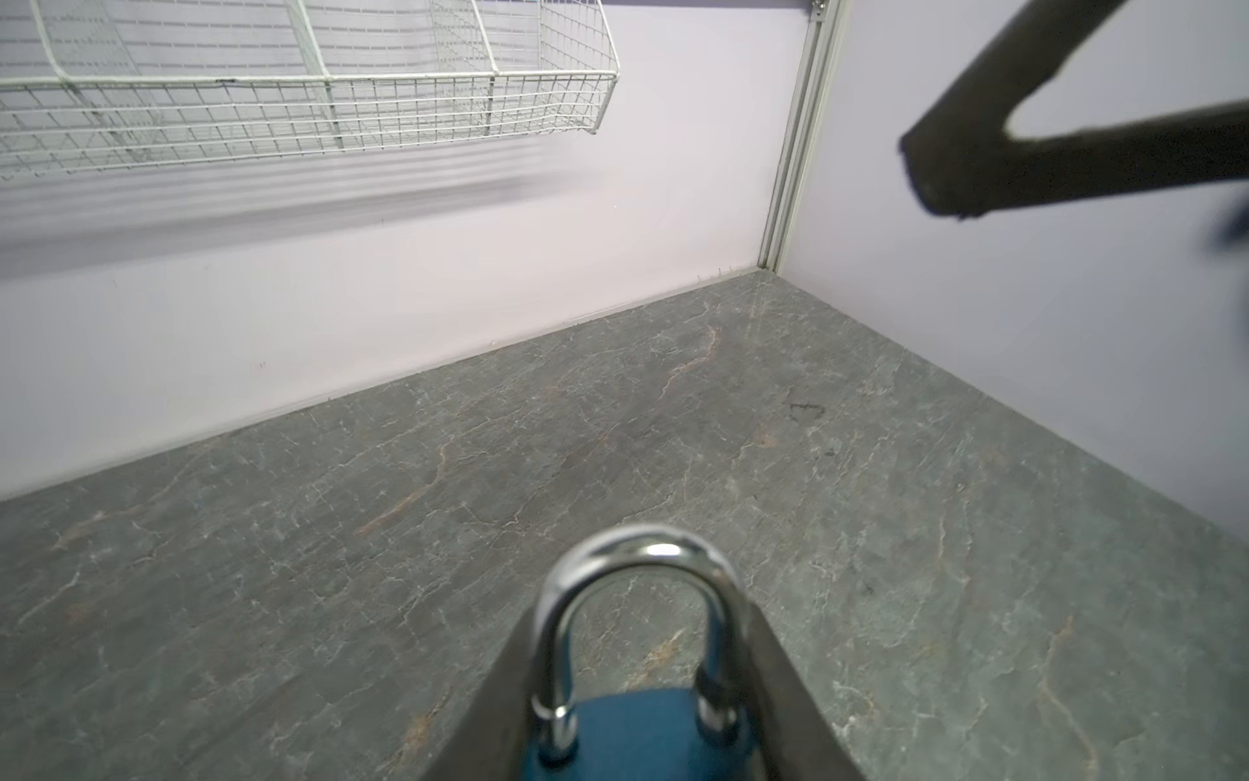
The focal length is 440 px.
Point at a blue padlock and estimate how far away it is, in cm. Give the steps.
Position in the image: (656, 733)
Opposite edges: (531, 652), (747, 652)
Apparent size = 747 − 531 = 216 px
True size ≈ 3.6 cm
Distance = focal length × true size ÷ apparent size = 440 × 3.6 ÷ 216 = 7.3 cm
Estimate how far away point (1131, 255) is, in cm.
46.2
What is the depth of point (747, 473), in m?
0.449
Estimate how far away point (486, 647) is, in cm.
31.9
